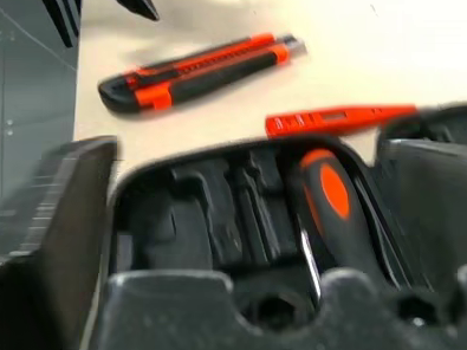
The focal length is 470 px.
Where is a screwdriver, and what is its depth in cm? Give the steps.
Position in the image: (333, 202)
Edge pixels: (317, 228), (362, 210)
Apparent span = √((362 - 317)² + (228 - 210)²) = 48 px
Real span ≈ 2.4 cm
Distance from the camera = focal length × real span / apparent span = 470 × 2.4 / 48 = 23.5 cm
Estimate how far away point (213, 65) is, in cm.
33.6
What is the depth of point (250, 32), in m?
0.379
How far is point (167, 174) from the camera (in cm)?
26.1
